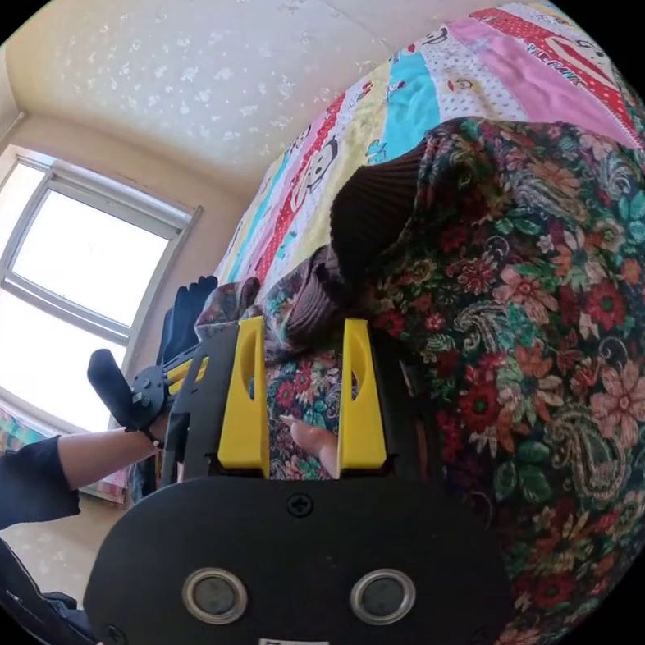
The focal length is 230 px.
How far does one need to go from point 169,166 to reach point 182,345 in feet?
3.957

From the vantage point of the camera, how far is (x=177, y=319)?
0.548 metres

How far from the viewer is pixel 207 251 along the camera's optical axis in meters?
1.175

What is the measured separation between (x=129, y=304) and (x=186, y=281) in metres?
0.453

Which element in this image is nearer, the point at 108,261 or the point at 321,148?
the point at 321,148

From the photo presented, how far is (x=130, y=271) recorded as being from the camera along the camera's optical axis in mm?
1093

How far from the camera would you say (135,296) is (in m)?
1.130

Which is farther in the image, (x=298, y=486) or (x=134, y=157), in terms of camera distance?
(x=134, y=157)

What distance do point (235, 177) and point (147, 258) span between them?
0.754m

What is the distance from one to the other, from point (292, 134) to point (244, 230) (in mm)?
464

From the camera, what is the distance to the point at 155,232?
1.145 metres

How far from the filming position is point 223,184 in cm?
113.5

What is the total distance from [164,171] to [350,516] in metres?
1.600

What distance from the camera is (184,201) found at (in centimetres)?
106.4

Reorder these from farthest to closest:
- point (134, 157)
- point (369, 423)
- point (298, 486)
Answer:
point (134, 157), point (369, 423), point (298, 486)

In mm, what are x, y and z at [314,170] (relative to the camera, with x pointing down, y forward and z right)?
(-308, 406, -10)

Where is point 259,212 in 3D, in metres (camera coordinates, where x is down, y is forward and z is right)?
(-0.389, 0.732, -0.214)

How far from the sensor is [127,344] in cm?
108.8

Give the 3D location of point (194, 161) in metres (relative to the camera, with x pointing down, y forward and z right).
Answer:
(-0.917, 0.969, -0.697)

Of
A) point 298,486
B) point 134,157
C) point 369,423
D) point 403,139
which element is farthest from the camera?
point 134,157

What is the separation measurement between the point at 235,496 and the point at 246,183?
1.405 meters

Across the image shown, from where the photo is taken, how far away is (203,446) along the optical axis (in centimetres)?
5.7

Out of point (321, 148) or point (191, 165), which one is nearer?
point (321, 148)
